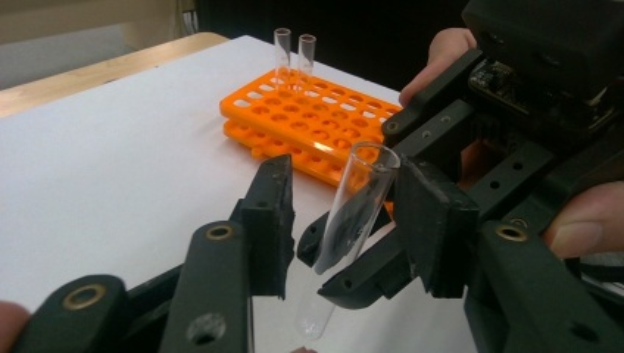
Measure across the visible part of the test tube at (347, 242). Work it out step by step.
Actual size ~ 1.4 cm
Endpoints: (324, 234), (361, 247)
Apparent size = sqrt((361 - 324)**2 + (247 - 234)**2) = 39 px
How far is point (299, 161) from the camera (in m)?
0.310
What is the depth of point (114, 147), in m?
0.321
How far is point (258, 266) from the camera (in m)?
0.078
